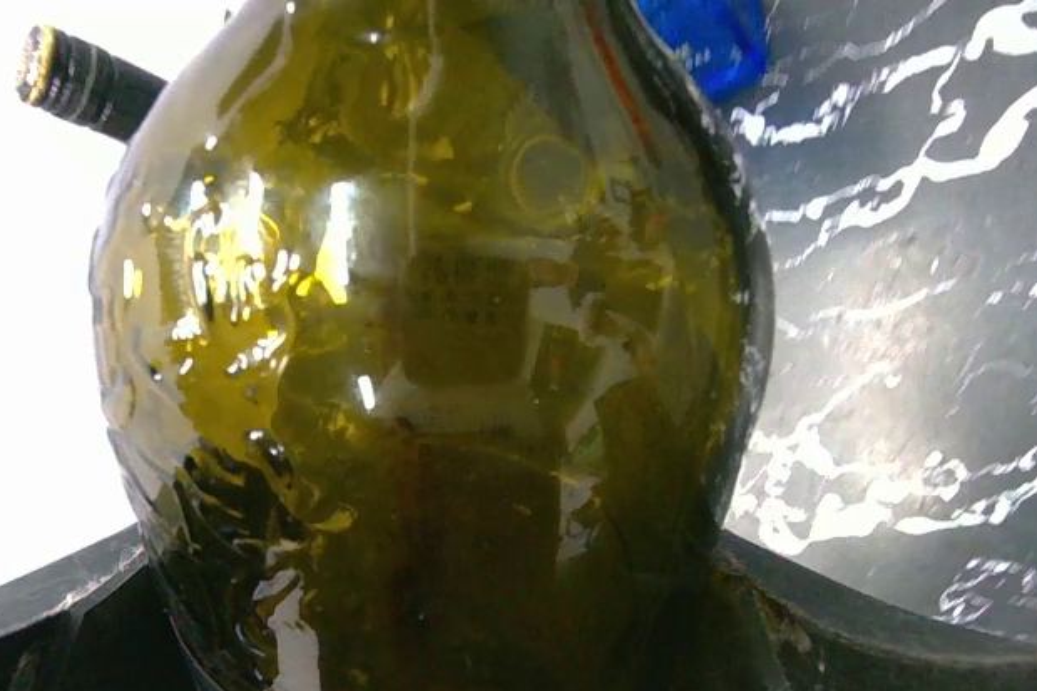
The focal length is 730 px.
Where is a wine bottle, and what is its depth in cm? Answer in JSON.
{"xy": [76, 82], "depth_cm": 25.3}
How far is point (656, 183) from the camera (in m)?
0.069
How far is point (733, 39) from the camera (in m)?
0.344
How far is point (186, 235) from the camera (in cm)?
6.7
